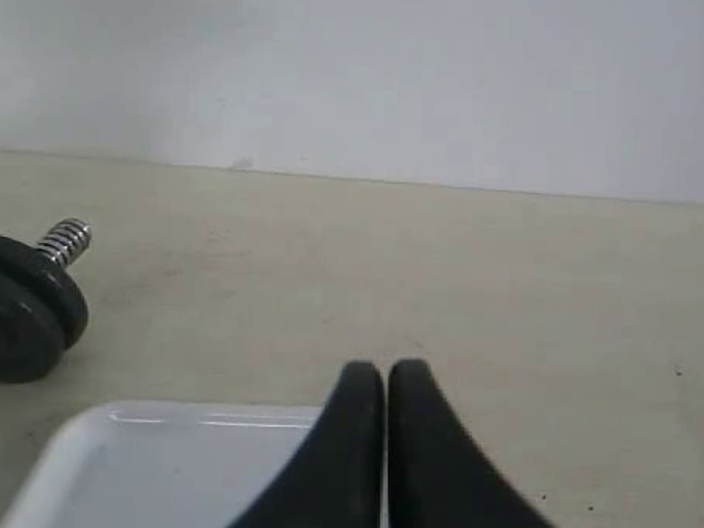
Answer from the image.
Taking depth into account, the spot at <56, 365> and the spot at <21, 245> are 0.089 m apart.
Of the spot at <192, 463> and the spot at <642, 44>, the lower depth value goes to the spot at <192, 463>.
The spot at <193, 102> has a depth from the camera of 0.678 m.
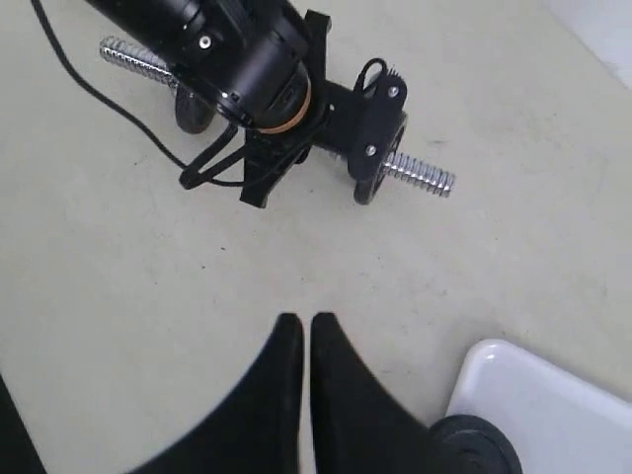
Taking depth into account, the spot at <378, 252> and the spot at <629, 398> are 0.263 m apart.
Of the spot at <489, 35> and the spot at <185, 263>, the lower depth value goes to the spot at <185, 263>.
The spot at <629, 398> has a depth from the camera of 0.449 m.
